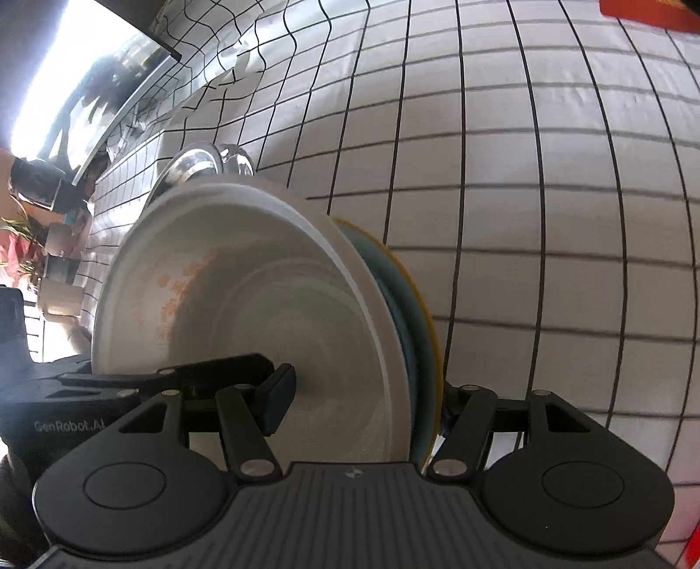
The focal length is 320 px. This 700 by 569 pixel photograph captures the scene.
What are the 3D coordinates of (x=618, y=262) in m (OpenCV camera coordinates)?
(0.139, -0.013, 0.119)

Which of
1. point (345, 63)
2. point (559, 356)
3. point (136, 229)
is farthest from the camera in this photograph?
point (345, 63)

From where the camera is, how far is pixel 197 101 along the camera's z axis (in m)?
0.336

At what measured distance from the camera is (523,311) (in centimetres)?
14.7

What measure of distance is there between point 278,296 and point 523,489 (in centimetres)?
11.5

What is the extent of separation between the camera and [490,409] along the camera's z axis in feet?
0.247

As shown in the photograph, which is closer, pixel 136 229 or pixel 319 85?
pixel 136 229

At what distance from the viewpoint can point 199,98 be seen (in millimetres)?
336

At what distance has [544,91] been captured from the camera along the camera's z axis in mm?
147

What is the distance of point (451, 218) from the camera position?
0.576 feet

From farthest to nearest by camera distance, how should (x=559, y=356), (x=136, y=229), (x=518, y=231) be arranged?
(x=518, y=231) > (x=559, y=356) > (x=136, y=229)

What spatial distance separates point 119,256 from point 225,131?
0.279 metres

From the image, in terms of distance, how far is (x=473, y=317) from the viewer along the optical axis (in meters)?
0.161

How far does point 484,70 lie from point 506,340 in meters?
0.181

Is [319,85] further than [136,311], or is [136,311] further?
[319,85]

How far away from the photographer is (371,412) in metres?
0.112

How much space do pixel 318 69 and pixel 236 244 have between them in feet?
0.789

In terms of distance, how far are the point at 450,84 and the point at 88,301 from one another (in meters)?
0.814

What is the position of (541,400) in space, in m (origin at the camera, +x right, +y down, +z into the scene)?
(0.054, 0.032, 0.073)

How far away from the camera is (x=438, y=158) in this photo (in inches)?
7.25

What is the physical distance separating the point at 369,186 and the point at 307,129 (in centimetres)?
9.5

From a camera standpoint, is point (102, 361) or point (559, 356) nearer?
point (102, 361)

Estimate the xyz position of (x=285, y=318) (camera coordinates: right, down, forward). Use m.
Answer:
(-0.026, 0.013, 0.134)
